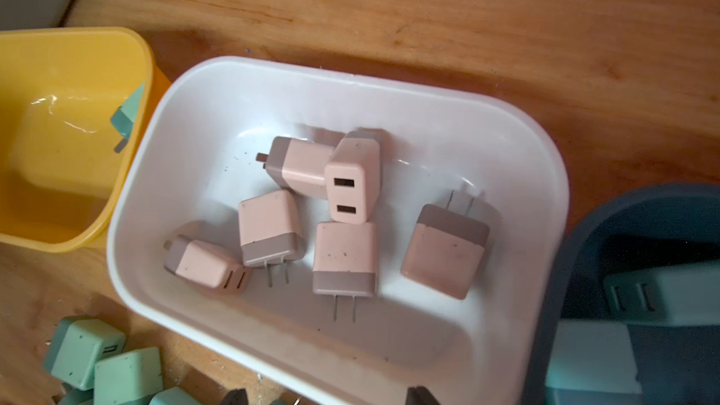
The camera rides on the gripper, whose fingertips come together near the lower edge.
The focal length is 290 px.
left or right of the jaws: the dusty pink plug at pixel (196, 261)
left
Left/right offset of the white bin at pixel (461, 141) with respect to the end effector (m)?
0.081 m right
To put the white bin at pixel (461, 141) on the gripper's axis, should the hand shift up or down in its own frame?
up
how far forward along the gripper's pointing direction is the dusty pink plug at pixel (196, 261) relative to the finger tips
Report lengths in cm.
10.3 cm
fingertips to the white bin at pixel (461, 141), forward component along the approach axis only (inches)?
4.7 in
